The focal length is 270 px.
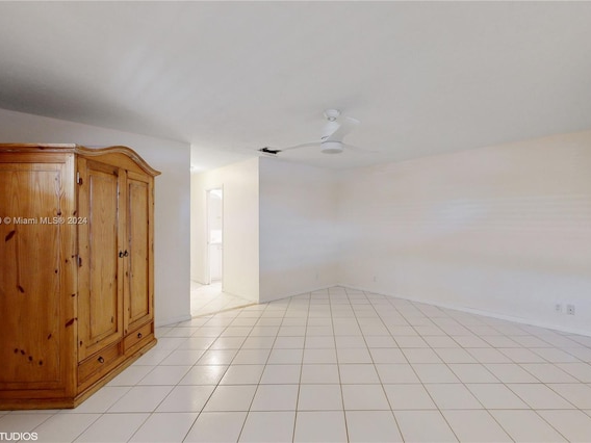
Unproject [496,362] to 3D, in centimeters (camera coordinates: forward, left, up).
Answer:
(263, -190, -134)

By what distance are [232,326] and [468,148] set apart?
417 centimetres

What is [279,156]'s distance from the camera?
448 centimetres

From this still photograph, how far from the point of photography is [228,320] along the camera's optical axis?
146 inches

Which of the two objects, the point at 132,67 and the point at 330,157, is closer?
the point at 132,67

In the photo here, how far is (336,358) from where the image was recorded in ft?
8.81

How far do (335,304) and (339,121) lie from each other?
292 centimetres

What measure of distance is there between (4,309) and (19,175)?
37.7 inches

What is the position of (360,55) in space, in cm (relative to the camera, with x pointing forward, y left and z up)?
(178, -42, 108)

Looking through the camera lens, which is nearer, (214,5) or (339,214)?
(214,5)

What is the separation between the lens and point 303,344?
2.98 meters

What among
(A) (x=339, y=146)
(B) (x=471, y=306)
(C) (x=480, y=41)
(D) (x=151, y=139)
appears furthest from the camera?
(B) (x=471, y=306)

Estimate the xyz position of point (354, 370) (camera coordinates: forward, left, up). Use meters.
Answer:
(2.46, -0.53, -1.34)

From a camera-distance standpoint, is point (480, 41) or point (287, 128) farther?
point (287, 128)

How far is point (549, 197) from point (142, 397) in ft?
16.2

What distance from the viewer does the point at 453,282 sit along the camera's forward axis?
14.1 feet

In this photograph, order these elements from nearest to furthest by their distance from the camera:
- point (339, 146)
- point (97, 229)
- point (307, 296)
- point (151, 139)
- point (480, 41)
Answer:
point (480, 41), point (97, 229), point (339, 146), point (151, 139), point (307, 296)

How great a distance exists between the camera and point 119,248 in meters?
2.41

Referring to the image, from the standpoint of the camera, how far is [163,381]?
7.47 feet

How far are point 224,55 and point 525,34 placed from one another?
1.81 meters

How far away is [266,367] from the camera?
250cm

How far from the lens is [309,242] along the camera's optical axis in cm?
525

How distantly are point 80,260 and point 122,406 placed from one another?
112cm
